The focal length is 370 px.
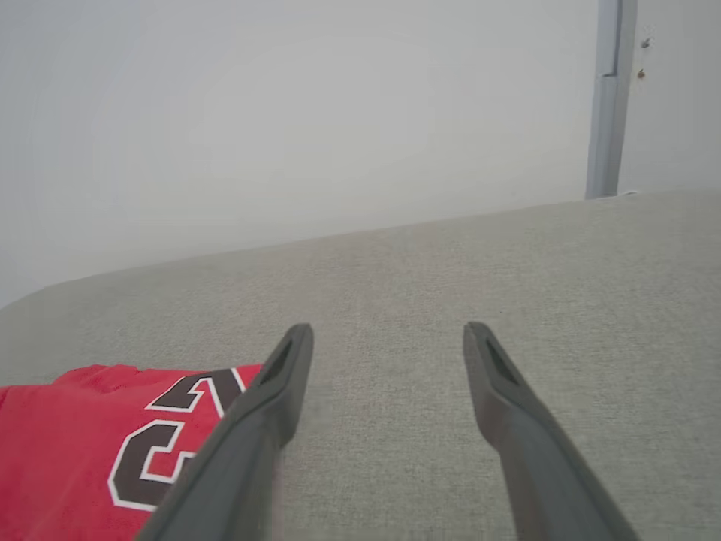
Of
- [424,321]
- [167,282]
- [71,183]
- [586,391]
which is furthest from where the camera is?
[71,183]

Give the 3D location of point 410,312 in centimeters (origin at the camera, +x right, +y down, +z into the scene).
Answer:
(4.0, 3.4, 29.7)

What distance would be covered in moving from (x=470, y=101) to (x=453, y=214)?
0.181m

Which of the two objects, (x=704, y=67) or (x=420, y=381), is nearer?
(x=420, y=381)

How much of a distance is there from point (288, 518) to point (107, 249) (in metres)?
0.768

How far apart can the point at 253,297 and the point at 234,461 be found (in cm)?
32.3

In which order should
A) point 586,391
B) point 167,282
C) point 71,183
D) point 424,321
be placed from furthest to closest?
point 71,183, point 167,282, point 424,321, point 586,391

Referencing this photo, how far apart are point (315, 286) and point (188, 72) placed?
42.9cm

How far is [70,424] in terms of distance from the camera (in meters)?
0.231

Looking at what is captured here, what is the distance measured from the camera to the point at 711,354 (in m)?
0.204

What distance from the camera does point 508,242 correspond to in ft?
1.145

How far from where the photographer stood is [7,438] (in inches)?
9.44

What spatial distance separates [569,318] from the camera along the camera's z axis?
252 millimetres

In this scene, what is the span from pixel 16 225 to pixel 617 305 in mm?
1000

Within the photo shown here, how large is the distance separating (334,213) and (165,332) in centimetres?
36.8

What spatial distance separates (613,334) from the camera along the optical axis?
0.765ft

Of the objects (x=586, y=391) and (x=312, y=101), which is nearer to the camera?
(x=586, y=391)

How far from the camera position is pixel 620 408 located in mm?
194

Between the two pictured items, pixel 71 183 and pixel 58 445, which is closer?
pixel 58 445

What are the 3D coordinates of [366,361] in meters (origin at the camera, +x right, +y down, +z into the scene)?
(0.004, 0.066, 0.267)

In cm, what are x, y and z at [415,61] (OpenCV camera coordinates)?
(7.8, -29.5, 51.6)

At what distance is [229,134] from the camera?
0.612 meters

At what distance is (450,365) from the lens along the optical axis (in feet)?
0.801
